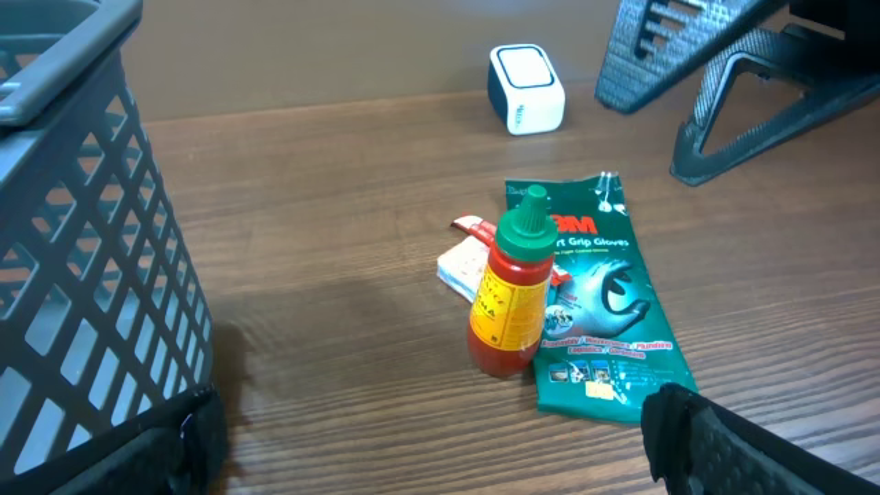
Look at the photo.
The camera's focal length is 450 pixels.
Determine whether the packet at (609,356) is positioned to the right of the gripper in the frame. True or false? True
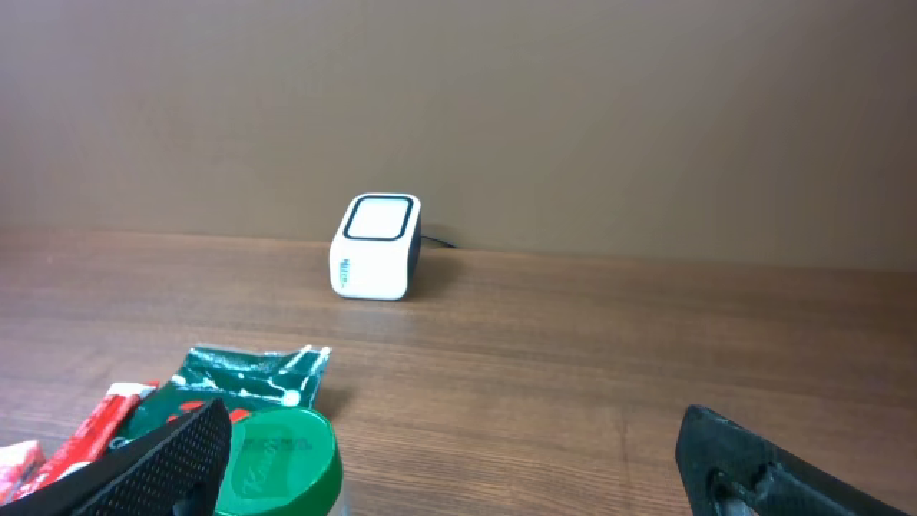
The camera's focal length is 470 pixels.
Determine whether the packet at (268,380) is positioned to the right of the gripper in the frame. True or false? False
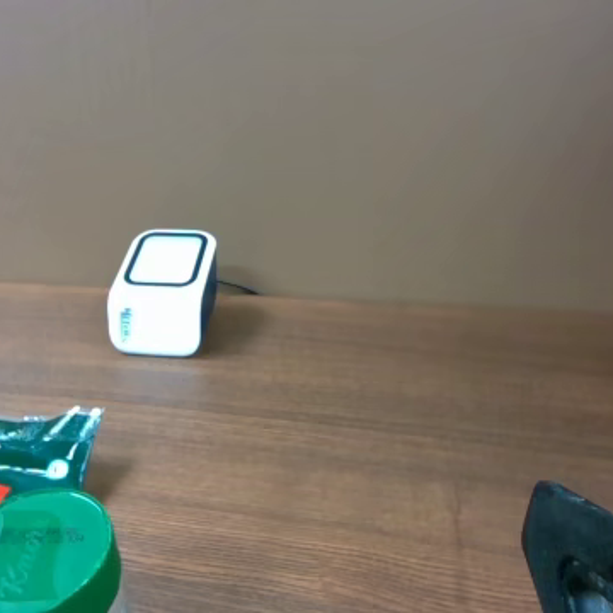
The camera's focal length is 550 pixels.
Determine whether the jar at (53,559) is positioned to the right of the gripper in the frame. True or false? False
